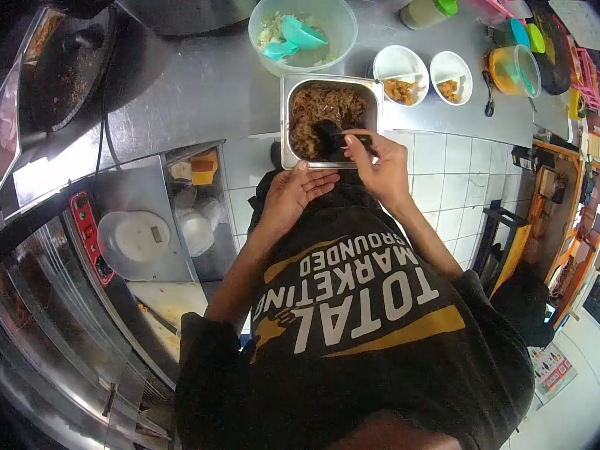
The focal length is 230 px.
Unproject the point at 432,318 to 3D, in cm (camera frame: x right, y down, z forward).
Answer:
(13.7, 9.9, 19.8)

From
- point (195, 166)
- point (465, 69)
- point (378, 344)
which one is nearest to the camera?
point (378, 344)

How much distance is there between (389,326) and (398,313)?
18mm

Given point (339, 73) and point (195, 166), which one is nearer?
point (339, 73)

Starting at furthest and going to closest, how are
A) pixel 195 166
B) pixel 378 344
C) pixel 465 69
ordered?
pixel 195 166 > pixel 465 69 > pixel 378 344

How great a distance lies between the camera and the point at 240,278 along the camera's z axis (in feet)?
1.210

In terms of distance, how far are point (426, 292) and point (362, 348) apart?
0.100m

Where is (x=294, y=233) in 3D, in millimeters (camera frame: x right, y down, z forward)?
(-9, 15, 380)

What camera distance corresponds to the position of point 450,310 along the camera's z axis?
20.1 cm

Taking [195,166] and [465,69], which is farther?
[195,166]

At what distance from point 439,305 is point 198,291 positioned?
1.859 feet

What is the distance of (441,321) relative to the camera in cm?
19.3

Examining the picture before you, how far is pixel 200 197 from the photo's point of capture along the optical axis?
3.503ft

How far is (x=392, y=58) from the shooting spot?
1.089 feet

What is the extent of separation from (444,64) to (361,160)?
0.348 metres

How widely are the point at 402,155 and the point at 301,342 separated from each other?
267 mm

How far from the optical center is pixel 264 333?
22.8 cm

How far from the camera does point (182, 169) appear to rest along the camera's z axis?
94.2 centimetres

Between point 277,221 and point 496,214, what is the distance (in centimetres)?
215.3

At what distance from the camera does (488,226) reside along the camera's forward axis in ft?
5.341

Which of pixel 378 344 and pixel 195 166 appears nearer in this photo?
pixel 378 344

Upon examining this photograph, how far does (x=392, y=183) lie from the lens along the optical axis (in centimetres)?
29.4

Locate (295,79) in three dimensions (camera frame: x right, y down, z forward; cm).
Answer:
(-1.0, -22.6, 30.8)
